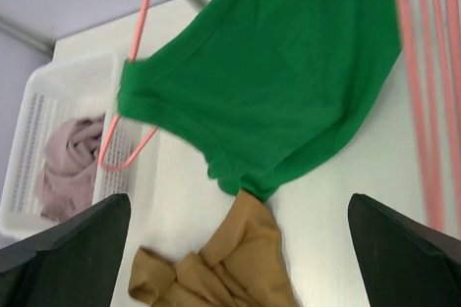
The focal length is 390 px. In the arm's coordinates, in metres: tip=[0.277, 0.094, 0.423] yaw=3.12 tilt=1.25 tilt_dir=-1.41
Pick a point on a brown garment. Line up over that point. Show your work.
Brown garment: at (224, 303)
Where the gripper would land: (393, 258)
Gap right in the picture ≈ -0.232 m
Gap up in the picture ≈ -0.055 m
Picture right, in the arm's axes = (cos(yaw), sin(yaw)) = (cos(3.12), sin(3.12)) = (-1.000, 0.022)
Picture up, in the arm's axes = (-sin(yaw), cos(yaw)) = (-0.022, -1.000)
Move = gap right × picture right + gap up × picture up = -0.232 × (-1.000, 0.022) + (-0.055) × (-0.022, -1.000) = (0.233, 0.050) m
New position = tip + move = (0.277, 0.094) + (0.233, 0.050) = (0.510, 0.144) m
Length of the move = √(0.233² + 0.050²) = 0.238 m
Lined up before moving (within 0.02 m)? 0.238 ≥ 0.02, so no
